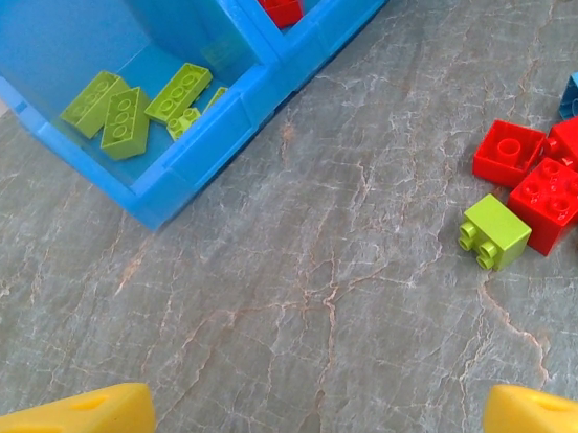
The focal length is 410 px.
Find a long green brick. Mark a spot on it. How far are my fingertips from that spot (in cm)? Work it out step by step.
Where the fingertips would meet: at (317, 403), depth ~ 9.4 cm
Long green brick: at (193, 80), depth ~ 37.1 cm
Ahead = object depth - fingertip depth = 37.1 - 9.4 = 27.7 cm
Right of the fingertips ~ -10.9 cm
Down from the fingertips ~ -19.0 cm
Distance = sqrt(ahead**2 + right**2 + down**2) = sqrt(27.7**2 + (-10.9)**2 + (-19.0)**2) = 35.3 cm
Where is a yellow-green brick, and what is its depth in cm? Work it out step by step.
Position in the image: (492, 231)
Opposite edges: (468, 210), (516, 258)
Size in the image = sqrt((516 - 468)**2 + (258 - 210)**2) = 68 px
Actual size ~ 4.0 cm
Depth = focal length * actual size / size in the image = 410 * 4.0 / 68 = 24.1 cm
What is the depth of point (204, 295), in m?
0.292
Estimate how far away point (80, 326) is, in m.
0.310
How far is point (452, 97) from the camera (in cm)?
30.7
